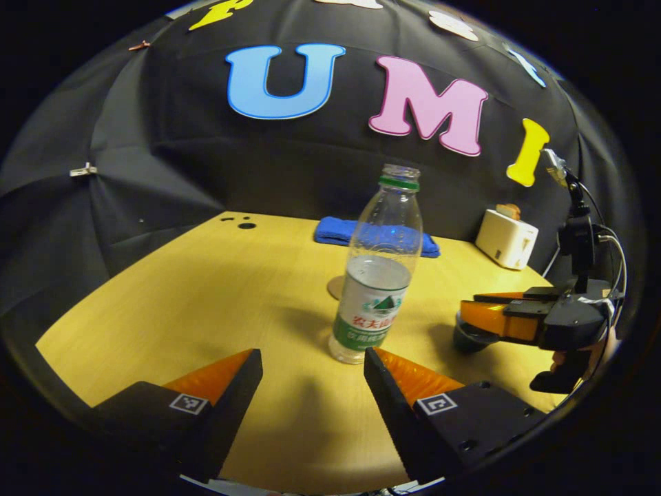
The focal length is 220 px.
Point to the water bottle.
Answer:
(377,269)

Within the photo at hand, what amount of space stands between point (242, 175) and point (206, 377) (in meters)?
0.596

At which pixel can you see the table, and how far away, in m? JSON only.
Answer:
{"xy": [204, 289], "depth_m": 0.298}

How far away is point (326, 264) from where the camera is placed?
0.420 meters

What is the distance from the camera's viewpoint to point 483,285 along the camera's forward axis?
40.0 cm

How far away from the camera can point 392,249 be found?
15.7cm

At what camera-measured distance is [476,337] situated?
0.203 meters

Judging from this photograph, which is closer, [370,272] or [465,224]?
[370,272]

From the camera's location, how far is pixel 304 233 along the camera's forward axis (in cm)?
55.5

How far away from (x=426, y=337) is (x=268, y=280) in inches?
10.28

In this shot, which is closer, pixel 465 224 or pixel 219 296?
pixel 219 296

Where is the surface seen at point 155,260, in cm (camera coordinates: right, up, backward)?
(-34.3, -2.7, -33.9)

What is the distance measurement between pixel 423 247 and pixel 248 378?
0.499m

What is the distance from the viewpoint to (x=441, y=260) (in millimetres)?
510

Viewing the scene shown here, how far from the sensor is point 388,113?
0.450 metres

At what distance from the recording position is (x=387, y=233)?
15.6cm

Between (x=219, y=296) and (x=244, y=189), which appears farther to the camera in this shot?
(x=244, y=189)

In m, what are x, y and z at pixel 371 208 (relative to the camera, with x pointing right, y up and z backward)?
(0.031, 0.034, -0.164)

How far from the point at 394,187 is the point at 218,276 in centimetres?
31.5
